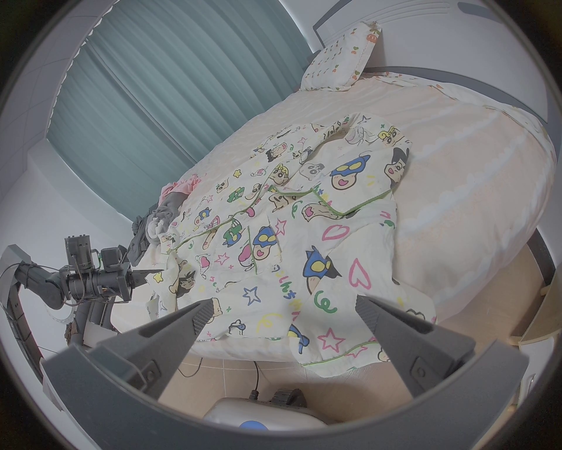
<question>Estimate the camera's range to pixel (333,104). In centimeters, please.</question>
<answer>39.1 cm</answer>
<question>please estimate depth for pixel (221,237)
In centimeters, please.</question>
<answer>25.9 cm</answer>
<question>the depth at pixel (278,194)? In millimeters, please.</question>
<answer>215 mm</answer>
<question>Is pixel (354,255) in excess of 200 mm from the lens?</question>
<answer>No</answer>
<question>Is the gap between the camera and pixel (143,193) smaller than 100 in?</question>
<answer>Yes</answer>
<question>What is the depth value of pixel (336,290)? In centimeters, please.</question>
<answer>11.7 cm</answer>
